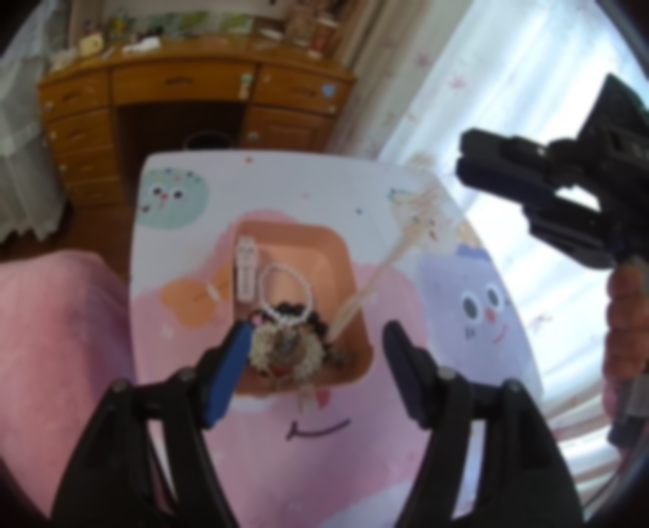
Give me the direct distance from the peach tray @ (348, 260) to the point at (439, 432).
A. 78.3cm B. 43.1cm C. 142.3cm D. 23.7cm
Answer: D
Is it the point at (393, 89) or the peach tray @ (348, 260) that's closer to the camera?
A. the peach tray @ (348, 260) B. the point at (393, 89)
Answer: A
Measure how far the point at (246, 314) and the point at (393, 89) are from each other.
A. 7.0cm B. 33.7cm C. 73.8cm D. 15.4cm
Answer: C
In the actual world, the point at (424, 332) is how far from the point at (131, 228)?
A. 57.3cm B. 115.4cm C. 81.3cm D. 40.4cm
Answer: B
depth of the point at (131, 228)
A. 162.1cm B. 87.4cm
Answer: B
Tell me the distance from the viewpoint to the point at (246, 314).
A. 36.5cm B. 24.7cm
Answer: B
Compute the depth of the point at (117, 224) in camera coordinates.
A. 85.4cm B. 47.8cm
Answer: A
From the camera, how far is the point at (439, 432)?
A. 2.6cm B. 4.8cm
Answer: B
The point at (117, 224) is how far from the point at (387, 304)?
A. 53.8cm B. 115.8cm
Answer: B
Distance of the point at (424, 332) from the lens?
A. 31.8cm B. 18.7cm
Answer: A
